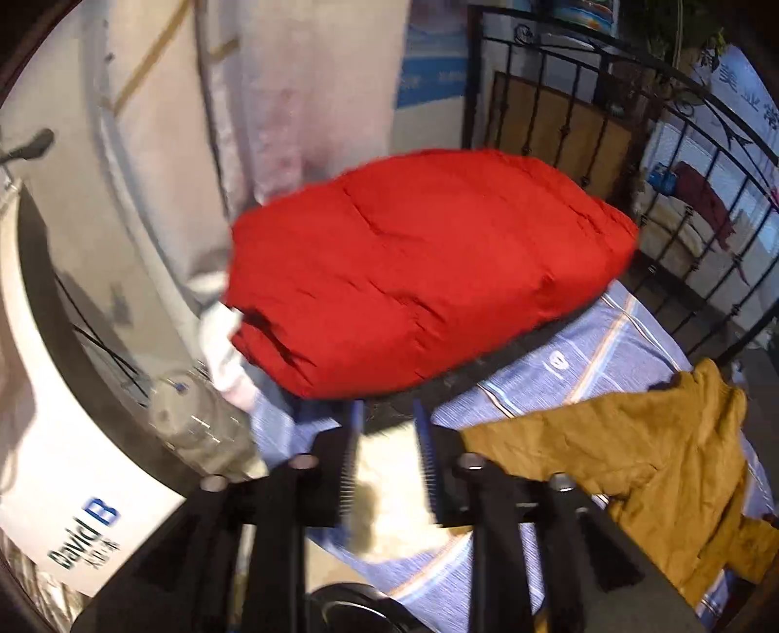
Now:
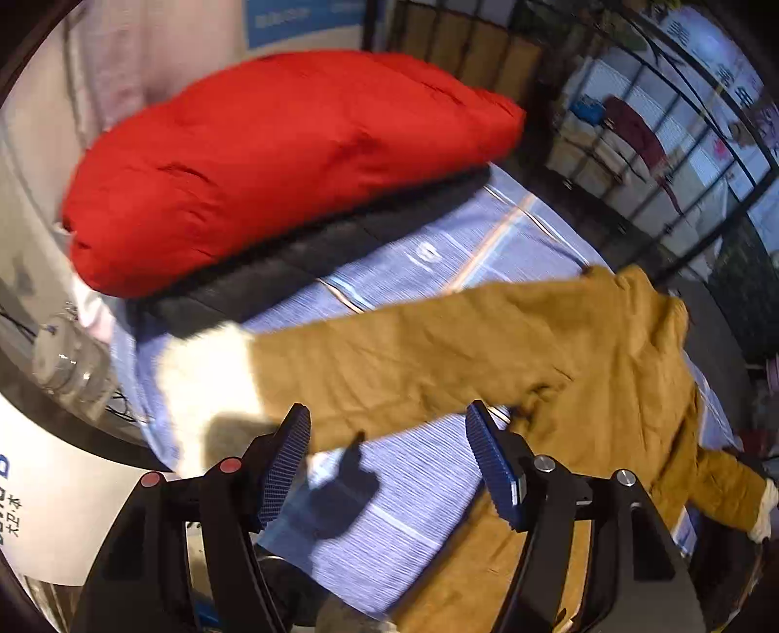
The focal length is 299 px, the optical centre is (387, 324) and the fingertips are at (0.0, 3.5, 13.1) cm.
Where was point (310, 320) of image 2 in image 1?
[471, 421]
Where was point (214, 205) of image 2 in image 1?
[439, 338]
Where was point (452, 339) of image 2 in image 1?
[583, 443]
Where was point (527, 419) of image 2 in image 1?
[623, 501]
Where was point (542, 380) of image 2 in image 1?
[641, 473]
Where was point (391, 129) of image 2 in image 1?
[563, 270]
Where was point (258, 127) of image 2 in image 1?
[472, 264]
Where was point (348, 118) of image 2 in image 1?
[536, 260]
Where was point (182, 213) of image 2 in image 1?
[410, 342]
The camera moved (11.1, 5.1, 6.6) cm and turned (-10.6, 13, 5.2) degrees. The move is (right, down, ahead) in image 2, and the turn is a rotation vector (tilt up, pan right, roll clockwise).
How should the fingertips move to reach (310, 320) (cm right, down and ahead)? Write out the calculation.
Same point in image 1: (471, 421)
Lens distortion: too large to triangulate
Depth by eye: about 31.2 cm
Right of the camera: about -8.3 cm
Down from the camera: about -0.4 cm
Offset = (right, down, depth) - fingertips = (-8.3, -0.4, 31.2) - (0.0, 3.5, 13.1) = (-8.3, -3.9, 18.1) cm
Between the fingers? no
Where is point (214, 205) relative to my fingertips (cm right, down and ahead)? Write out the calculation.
Same point in image 1: (439, 338)
Lens distortion: too large to triangulate
Depth by eye: about 17.7 cm
Right of the camera: about -12.6 cm
Down from the camera: about -8.6 cm
Offset = (right, down, depth) - fingertips = (-12.6, -8.6, 17.7) - (0.0, 3.5, 13.1) = (-12.6, -12.1, 4.6) cm
Between the fingers? no
